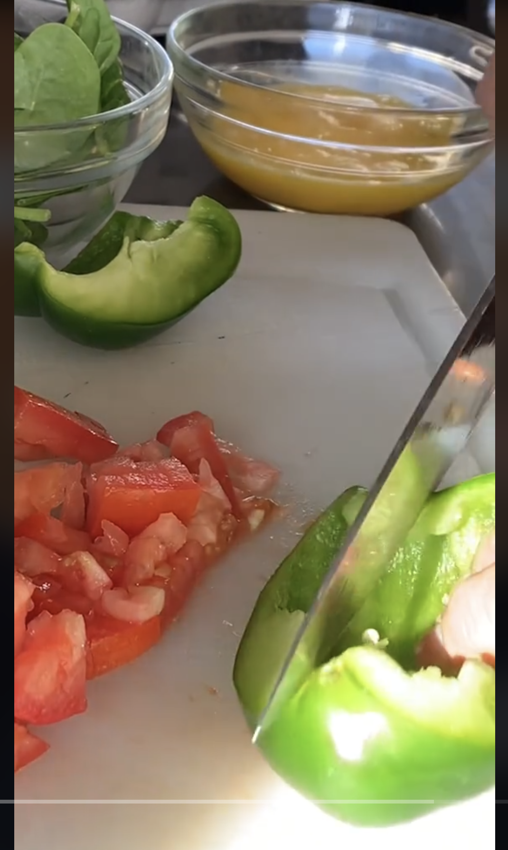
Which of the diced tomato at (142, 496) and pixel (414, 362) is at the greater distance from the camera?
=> pixel (414, 362)
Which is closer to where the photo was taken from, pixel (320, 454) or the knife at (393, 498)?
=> knife at (393, 498)
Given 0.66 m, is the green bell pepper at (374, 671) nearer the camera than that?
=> yes
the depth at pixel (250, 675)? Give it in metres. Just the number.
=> 0.366
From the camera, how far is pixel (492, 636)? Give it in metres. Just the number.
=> 0.334
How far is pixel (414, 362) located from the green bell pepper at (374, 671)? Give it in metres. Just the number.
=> 0.195
